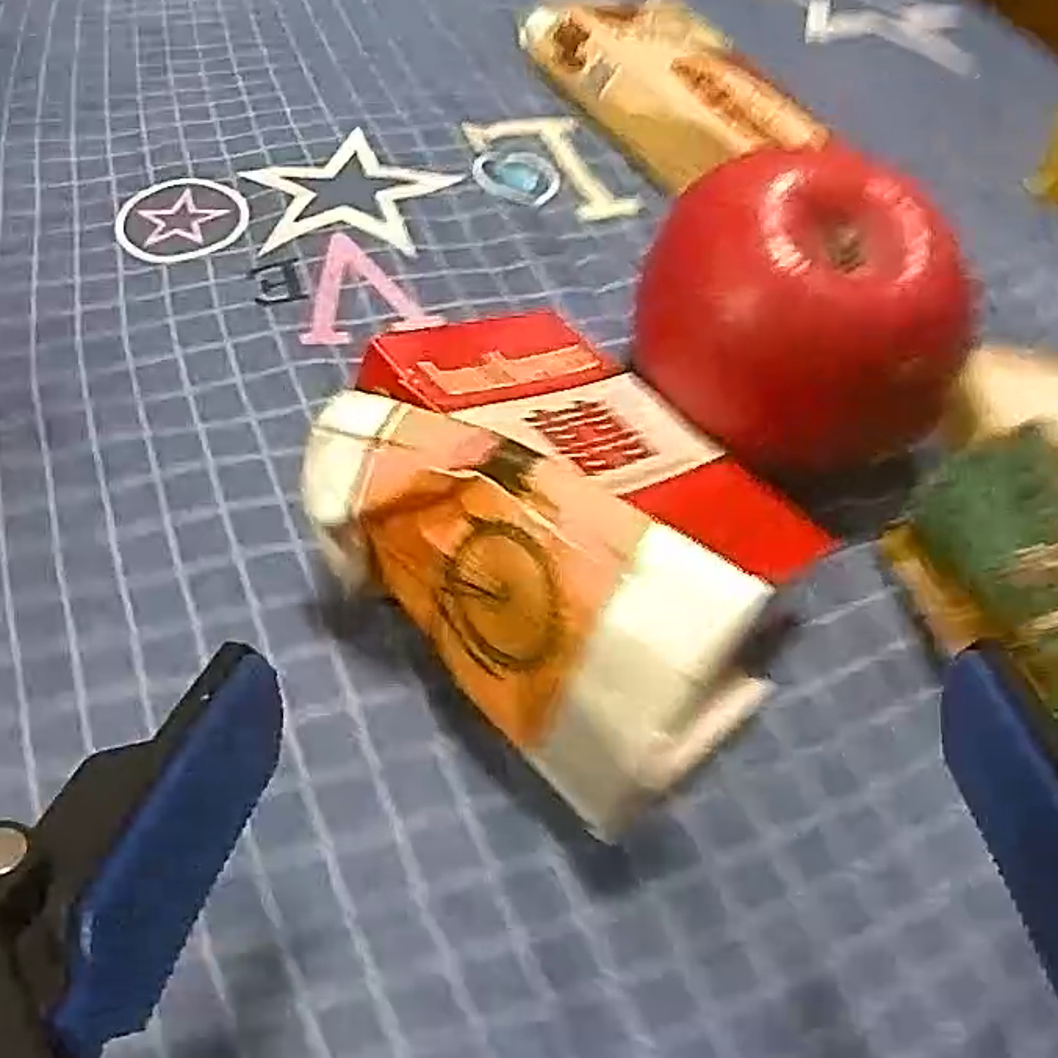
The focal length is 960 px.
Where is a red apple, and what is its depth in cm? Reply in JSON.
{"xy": [808, 324], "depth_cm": 19.7}
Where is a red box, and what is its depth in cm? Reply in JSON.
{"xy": [520, 374], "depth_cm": 20.0}
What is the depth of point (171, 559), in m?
0.18
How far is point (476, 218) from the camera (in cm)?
28.6
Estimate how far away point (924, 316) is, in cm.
20.5
